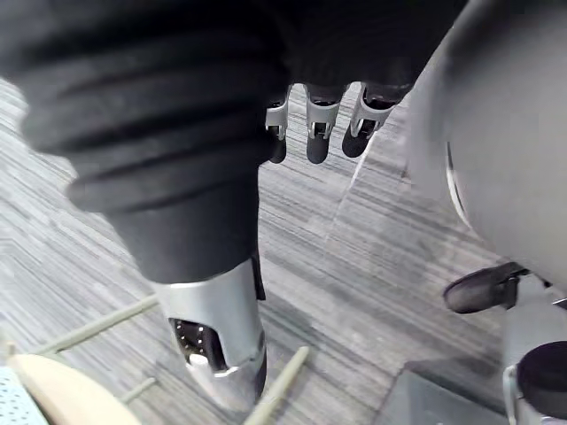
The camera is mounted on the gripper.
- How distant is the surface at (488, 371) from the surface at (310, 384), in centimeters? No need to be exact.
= 39
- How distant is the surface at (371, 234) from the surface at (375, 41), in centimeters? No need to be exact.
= 58
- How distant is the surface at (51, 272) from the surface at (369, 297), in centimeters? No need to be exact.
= 116
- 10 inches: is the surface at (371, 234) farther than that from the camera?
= yes
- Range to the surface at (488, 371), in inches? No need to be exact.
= 21
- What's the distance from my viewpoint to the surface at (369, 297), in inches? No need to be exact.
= 24
